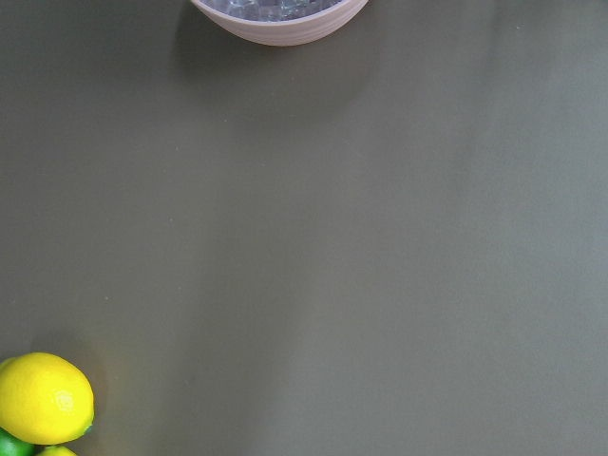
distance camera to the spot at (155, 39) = 44.0 cm.
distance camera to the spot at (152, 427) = 39.6 cm.
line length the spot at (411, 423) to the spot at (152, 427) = 23.0 cm.
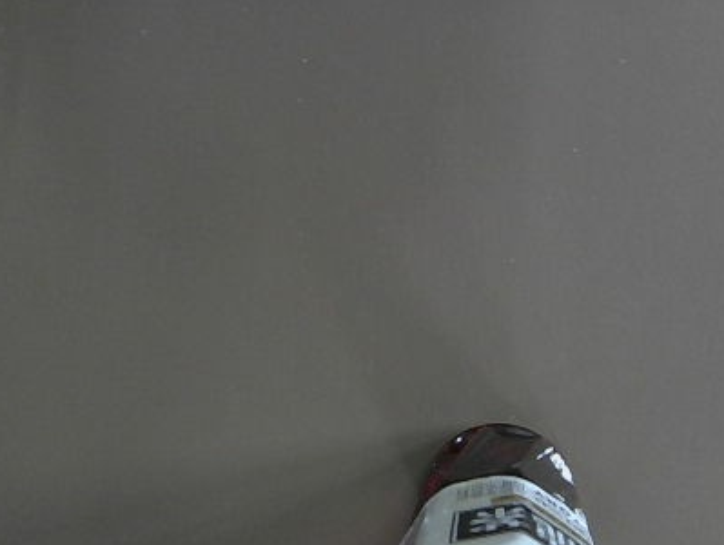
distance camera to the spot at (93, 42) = 39.4 cm.
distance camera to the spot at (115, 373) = 39.0 cm.
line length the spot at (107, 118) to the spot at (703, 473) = 30.6 cm.
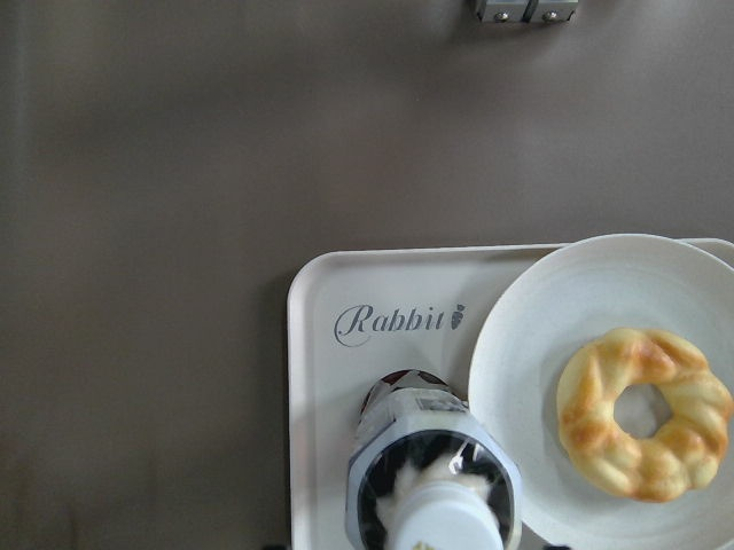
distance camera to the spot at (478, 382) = 32.9 cm.
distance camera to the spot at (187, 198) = 36.7 cm.
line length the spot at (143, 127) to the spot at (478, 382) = 28.7 cm.
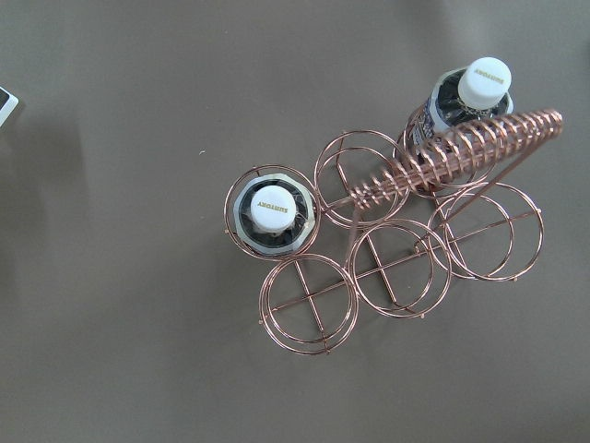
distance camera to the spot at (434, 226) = 49.1 cm.
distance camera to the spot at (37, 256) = 49.7 cm.
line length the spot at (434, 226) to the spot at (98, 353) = 40.8 cm.
